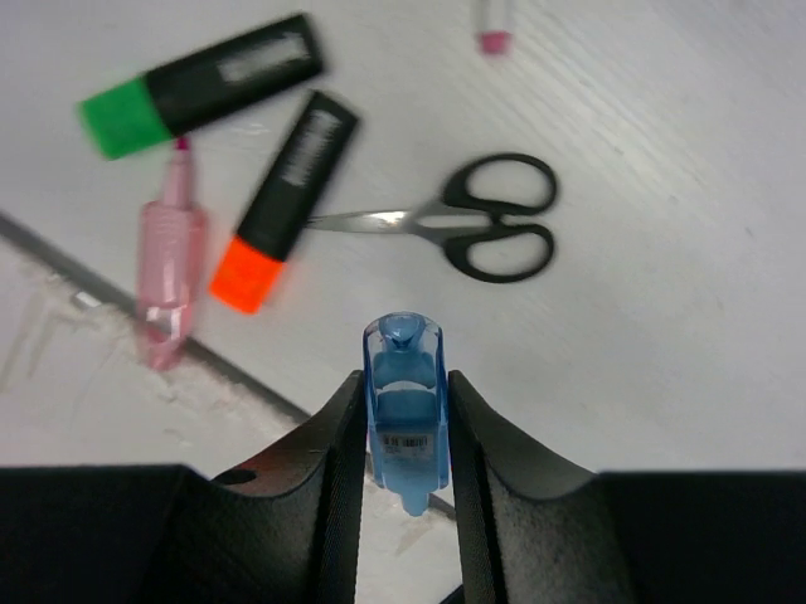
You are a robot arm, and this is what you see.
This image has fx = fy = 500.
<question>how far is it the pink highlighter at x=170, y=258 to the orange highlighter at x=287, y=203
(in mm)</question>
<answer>64 millimetres</answer>
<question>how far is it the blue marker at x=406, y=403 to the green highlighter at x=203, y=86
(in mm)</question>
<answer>157 millimetres</answer>
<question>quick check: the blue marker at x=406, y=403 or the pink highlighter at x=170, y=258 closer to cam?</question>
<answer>The blue marker</answer>
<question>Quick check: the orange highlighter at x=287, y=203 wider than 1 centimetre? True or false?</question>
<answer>True</answer>
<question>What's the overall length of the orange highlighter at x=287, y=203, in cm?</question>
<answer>10.5 centimetres</answer>
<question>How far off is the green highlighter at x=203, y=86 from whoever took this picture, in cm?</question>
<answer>19.8 centimetres</answer>
